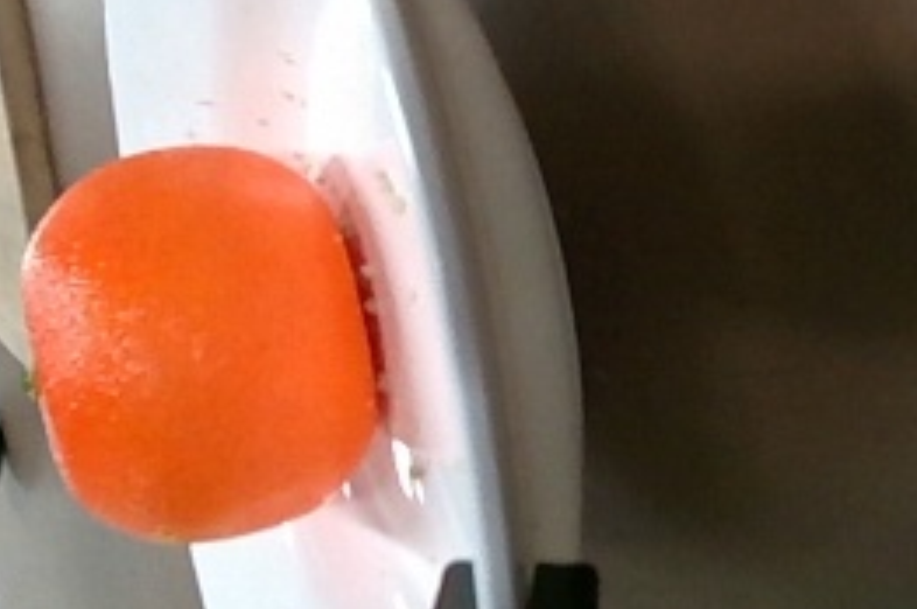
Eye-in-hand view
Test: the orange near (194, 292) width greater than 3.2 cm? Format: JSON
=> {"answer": true}
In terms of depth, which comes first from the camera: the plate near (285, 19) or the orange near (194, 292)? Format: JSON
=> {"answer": "orange"}
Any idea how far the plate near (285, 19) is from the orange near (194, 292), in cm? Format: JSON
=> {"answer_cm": 5.8}
